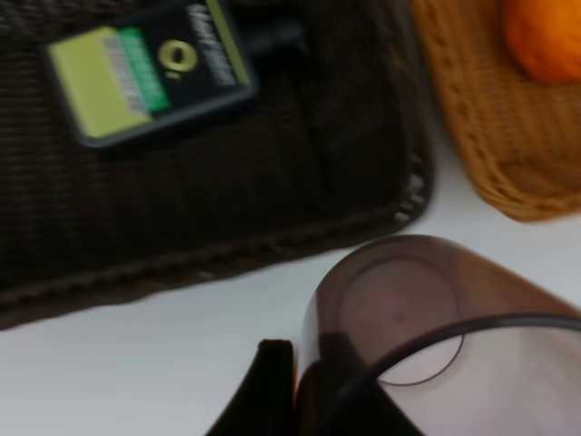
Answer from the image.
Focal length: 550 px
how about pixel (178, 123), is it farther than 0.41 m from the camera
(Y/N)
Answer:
N
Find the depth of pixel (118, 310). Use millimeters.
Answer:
304 mm
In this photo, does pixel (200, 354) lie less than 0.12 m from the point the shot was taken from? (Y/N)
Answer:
N
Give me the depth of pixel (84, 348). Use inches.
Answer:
11.9 in
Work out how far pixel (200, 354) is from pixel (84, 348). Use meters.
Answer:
0.062 m
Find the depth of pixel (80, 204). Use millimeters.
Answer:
313 mm
